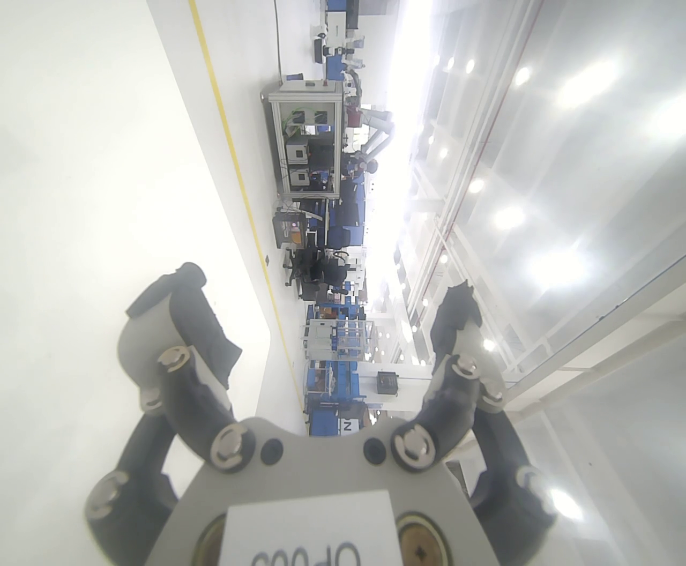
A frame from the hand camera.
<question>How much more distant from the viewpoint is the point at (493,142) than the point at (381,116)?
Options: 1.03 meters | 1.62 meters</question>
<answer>1.03 meters</answer>
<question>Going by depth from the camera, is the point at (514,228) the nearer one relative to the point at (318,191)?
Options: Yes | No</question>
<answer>No</answer>
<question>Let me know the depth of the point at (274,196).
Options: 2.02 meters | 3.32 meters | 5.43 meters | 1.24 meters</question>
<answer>3.32 meters</answer>
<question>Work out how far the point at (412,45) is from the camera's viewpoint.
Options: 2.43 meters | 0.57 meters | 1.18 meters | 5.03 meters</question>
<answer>5.03 meters</answer>
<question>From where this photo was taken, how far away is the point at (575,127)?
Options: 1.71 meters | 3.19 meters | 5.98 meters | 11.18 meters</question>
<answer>3.19 meters</answer>
